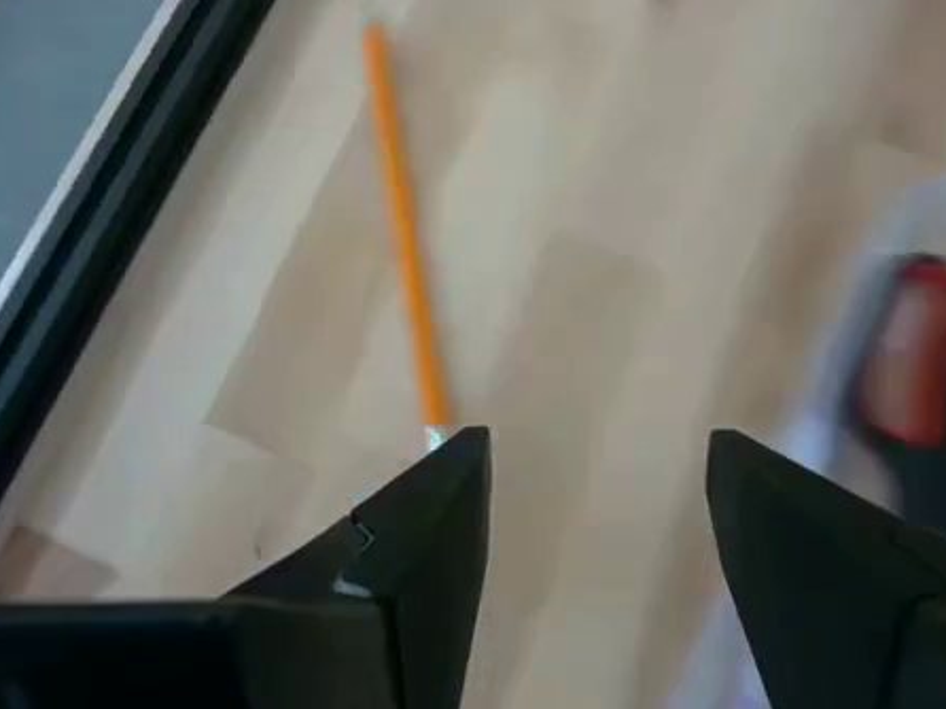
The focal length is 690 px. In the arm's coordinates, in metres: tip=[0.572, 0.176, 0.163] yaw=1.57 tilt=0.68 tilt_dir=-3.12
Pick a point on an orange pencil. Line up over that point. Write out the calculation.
Orange pencil: pixel (404, 247)
Spot straight below the gripper: (576, 519)
Error right in the picture ≈ -0.062 m
Error up in the picture ≈ 0.097 m
Picture right, in the arm's axes = (cos(yaw), sin(yaw)) = (cos(1.57), sin(1.57)) = (0.001, 1.000)
Picture up, in the arm's axes = (-sin(yaw), cos(yaw)) = (-1.000, 0.001)
Move = error right × picture right + error up × picture up = -0.062 × (0.001, 1.000) + 0.097 × (-1.000, 0.001) = (-0.097, -0.062) m
Goal = tip + move = (0.572, 0.176) + (-0.097, -0.062) = (0.475, 0.114) m
Distance to move = √((-0.097)² + (-0.062)²) = 0.115 m
Lined up before moving (within 0.02 m)? 0.115 ≥ 0.02, so no
